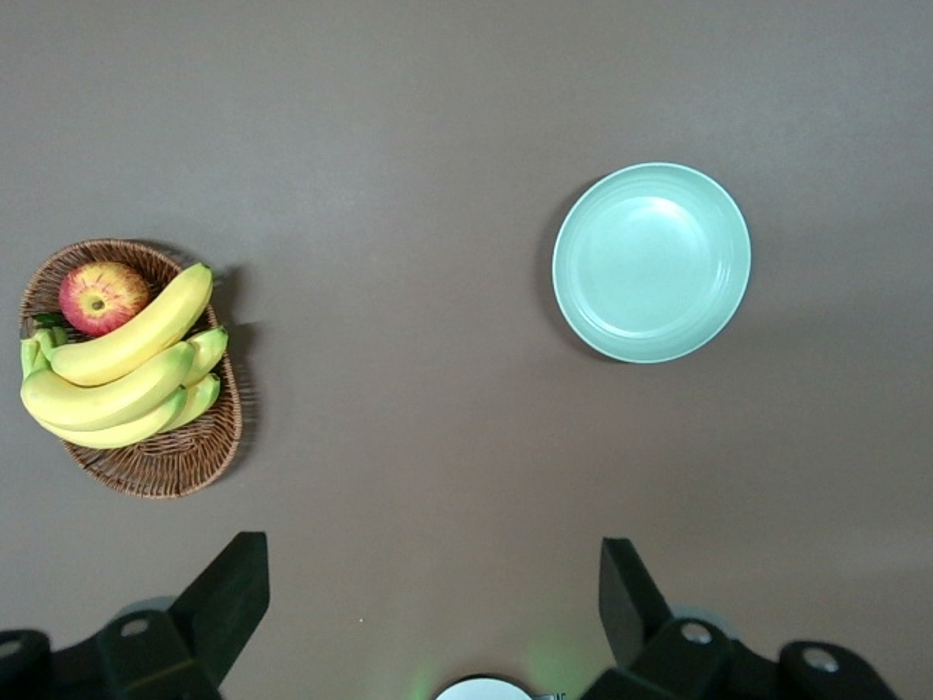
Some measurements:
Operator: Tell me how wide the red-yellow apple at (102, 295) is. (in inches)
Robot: 3.0 in
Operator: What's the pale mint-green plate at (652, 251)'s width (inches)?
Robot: 7.8 in or so.
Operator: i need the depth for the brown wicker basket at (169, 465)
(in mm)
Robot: About 622 mm from the camera.
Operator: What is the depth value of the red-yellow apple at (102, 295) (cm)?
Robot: 53.0 cm from the camera.
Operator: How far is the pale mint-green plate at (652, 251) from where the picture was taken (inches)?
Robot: Around 22.8 in.
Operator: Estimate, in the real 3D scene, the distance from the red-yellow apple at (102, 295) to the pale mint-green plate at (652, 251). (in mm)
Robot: Roughly 540 mm in a straight line.
